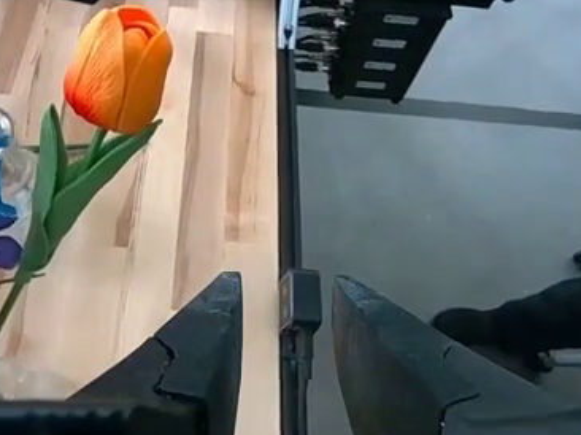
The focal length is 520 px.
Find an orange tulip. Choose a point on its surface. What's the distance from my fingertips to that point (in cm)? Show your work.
Where the fingertips would meet: pixel (294, 302), depth ≈ 11.0 cm
Orange tulip: pixel (113, 81), depth ≈ 17.1 cm
Ahead = object depth - fingertip depth = 17.1 - 11.0 = 6.1 cm
Right of the fingertips ≈ -5.4 cm
Down from the fingertips ≈ -6.3 cm
Total distance = √(ahead² + right² + down²) = √(6.1² + (-5.4)² + (-6.3)²) = 10.3 cm
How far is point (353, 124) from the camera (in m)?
1.76
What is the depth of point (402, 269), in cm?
151.6
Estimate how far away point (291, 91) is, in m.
0.58
